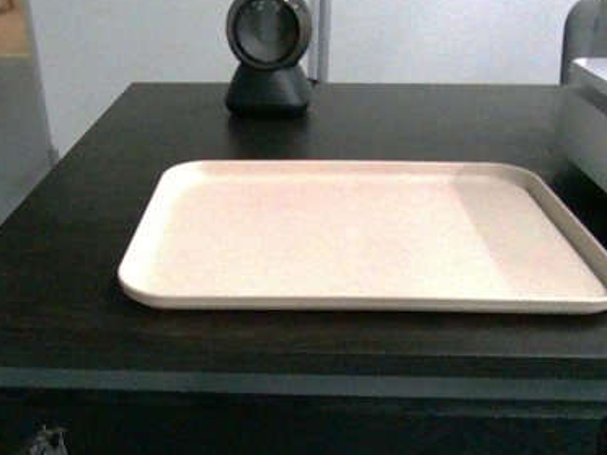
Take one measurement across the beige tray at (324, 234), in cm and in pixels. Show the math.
True size ≈ 30.5 cm
Edges: (136, 232), (593, 239)
Size in the image = √((593 − 136)² + (239 − 232)²) = 457 px
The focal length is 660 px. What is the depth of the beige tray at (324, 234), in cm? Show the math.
Distance from the camera = focal length × true size / size in the image = 660 × 30.5 / 457 = 44.0 cm
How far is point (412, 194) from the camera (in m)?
0.529
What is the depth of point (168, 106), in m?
0.765
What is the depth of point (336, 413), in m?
0.369
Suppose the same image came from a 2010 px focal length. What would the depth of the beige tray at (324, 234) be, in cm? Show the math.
Distance from the camera = focal length × true size / size in the image = 2010 × 30.5 / 457 = 134.1 cm
